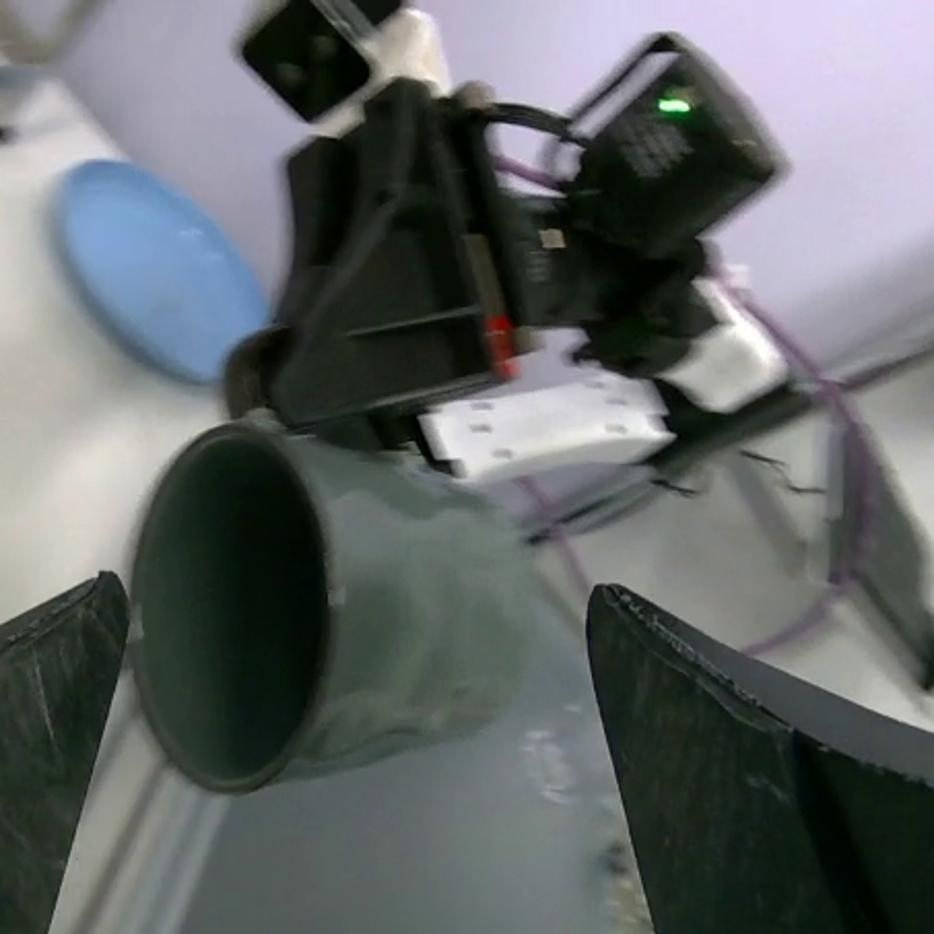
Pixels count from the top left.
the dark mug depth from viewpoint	17 centimetres
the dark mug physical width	11 centimetres
